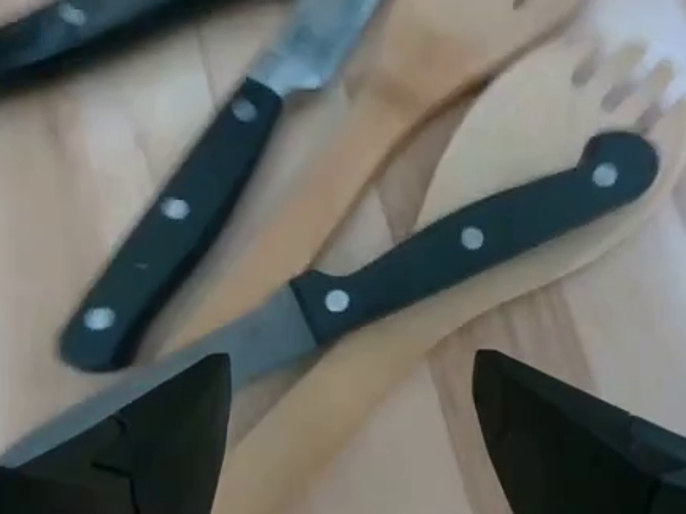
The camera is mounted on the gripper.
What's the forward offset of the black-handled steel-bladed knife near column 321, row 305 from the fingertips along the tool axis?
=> 3.8 centimetres
